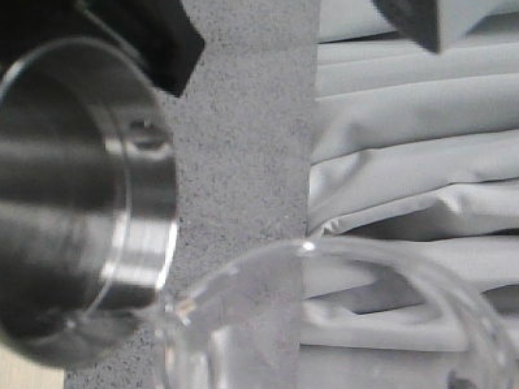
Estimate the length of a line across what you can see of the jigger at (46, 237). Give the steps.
Physical span ≈ 4.1 cm
Edge pixels: (46, 43), (46, 363)
Apparent span = 363 − 43 = 320 px
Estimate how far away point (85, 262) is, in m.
0.11
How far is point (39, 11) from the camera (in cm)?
11.5
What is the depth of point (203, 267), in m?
0.42
